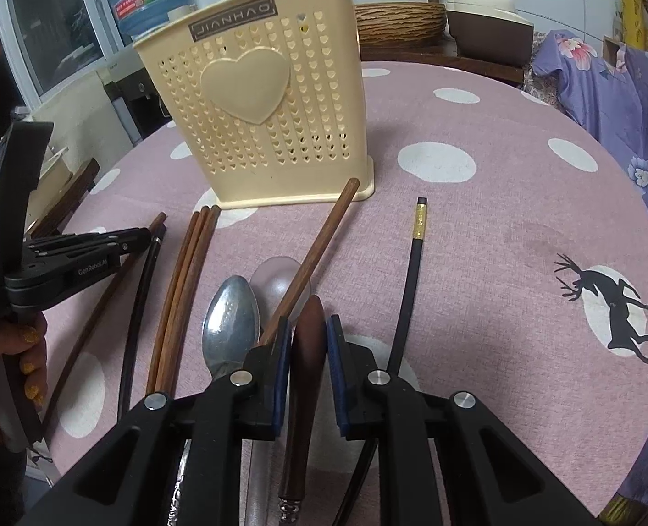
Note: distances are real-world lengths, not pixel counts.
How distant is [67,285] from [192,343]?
82mm

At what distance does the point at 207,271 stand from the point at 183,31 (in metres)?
0.160

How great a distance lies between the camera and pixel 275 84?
137 millimetres

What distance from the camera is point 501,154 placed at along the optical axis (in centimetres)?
21.7

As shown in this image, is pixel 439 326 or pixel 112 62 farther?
pixel 112 62

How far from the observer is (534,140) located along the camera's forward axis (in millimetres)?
227

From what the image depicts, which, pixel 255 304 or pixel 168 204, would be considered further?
pixel 168 204

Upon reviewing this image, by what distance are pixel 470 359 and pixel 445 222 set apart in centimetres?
9.4

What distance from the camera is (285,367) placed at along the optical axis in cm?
9.1

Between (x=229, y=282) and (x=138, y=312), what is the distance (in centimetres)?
8.6

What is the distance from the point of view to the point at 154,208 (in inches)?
9.98

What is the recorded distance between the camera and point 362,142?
170 millimetres

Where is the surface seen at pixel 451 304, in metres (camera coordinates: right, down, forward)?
(0.069, 0.023, 0.139)

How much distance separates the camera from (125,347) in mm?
149

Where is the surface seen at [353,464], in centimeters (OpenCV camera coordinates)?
(1.4, 8.7, 9.9)

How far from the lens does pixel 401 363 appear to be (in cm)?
12.5
